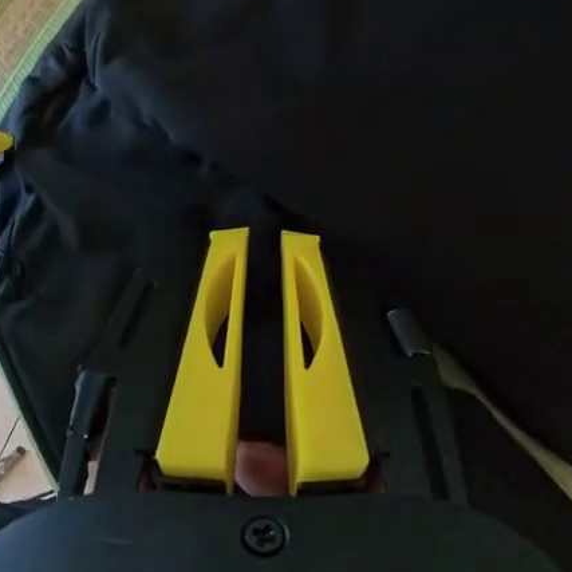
- the point at (535, 446) depth: 18.0 cm
- closest between the point at (232, 55) and the point at (516, 386): the point at (516, 386)
- sensor-to-point at (269, 115) distance: 23.7 cm
- range to the point at (352, 160): 22.2 cm
- the point at (407, 144) camera distance: 21.4 cm
- depth of the point at (31, 429): 27.3 cm
- Euclidean the point at (232, 55)–the point at (407, 144): 15.5 cm
